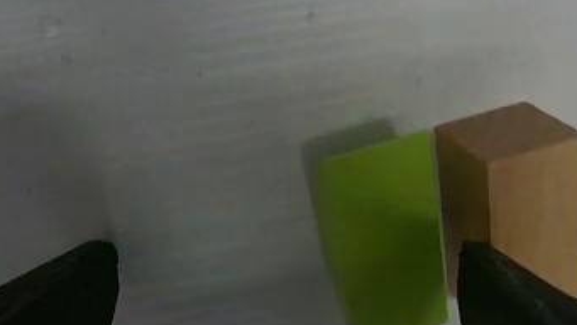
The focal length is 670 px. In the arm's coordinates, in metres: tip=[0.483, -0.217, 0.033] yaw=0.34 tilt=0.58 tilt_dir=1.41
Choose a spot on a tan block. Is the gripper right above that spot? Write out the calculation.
Tan block: at (513, 192)
Going straight down, the gripper lands at: (267, 231)
Gap right in the picture ≈ 0.050 m
Gap up in the picture ≈ 0.014 m
Picture right, in the arm's axes = (cos(yaw), sin(yaw)) = (cos(0.34), sin(0.34)) = (0.943, 0.333)
Picture up, in the arm's axes = (-sin(yaw), cos(yaw)) = (-0.333, 0.943)
Move = gap right · picture right + gap up · picture up = 0.050 · (0.943, 0.333) + 0.014 · (-0.333, 0.943) = (0.042, 0.030) m
Goal = tip + move = (0.483, -0.217) + (0.042, 0.030) = (0.525, -0.187) m
Distance to move = √(0.042² + 0.030²) = 0.052 m
Lined up (within 0.02 m)? 0.052 ≥ 0.02, so no
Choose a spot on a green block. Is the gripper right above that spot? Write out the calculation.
Green block: at (378, 234)
Going straight down, the gripper lands at: (267, 231)
Gap right in the picture ≈ 0.022 m
Gap up in the picture ≈ 0.004 m
Picture right, in the arm's axes = (cos(yaw), sin(yaw)) = (cos(0.34), sin(0.34)) = (0.943, 0.333)
Picture up, in the arm's axes = (-sin(yaw), cos(yaw)) = (-0.333, 0.943)
Move = gap right · picture right + gap up · picture up = 0.022 · (0.943, 0.333) + 0.004 · (-0.333, 0.943) = (0.019, 0.011) m
Goal = tip + move = (0.483, -0.217) + (0.019, 0.011) = (0.502, -0.206) m
Distance to move = √(0.019² + 0.011²) = 0.022 m
Lined up (within 0.02 m)? 0.022 ≥ 0.02, so no
